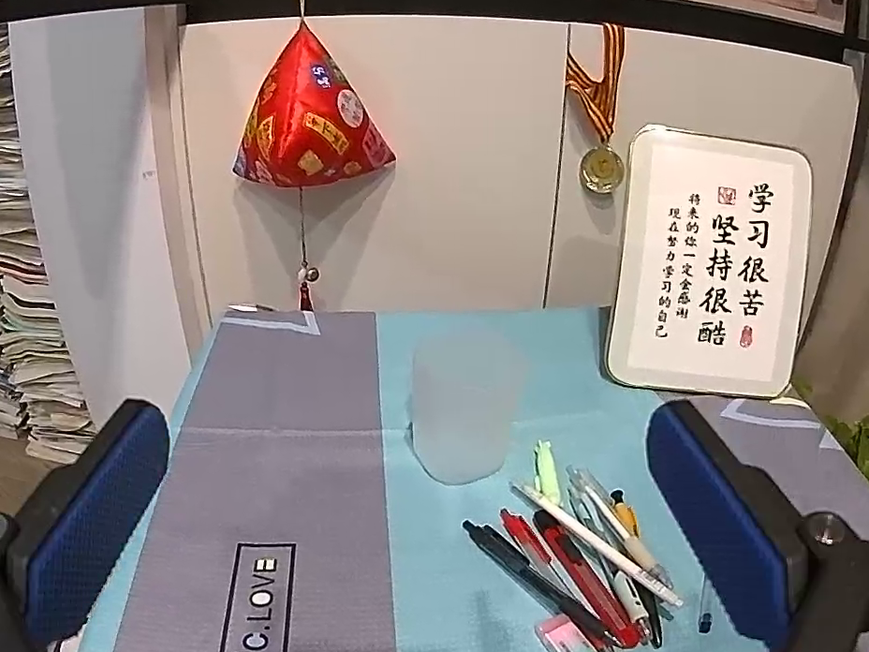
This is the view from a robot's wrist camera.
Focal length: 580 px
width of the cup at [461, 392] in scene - 7 cm.
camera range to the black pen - 34 cm.
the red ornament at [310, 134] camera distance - 61 cm.
